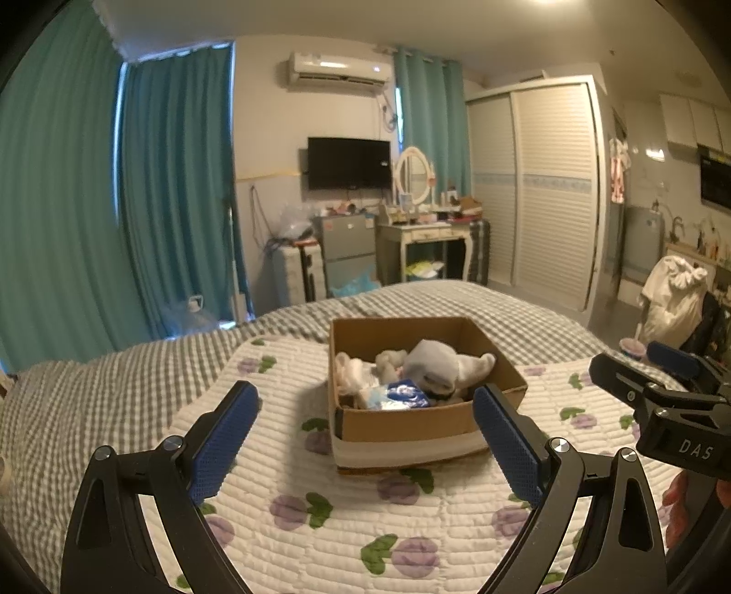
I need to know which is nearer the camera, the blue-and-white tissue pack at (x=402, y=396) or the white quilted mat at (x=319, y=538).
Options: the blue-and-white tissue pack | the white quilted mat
the white quilted mat
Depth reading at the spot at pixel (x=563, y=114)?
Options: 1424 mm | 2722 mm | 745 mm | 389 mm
1424 mm
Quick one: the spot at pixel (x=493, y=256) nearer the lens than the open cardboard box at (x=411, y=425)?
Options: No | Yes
No
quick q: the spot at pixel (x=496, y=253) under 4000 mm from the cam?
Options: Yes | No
Yes
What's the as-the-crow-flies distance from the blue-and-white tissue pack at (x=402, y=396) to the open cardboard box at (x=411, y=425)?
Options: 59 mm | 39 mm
59 mm
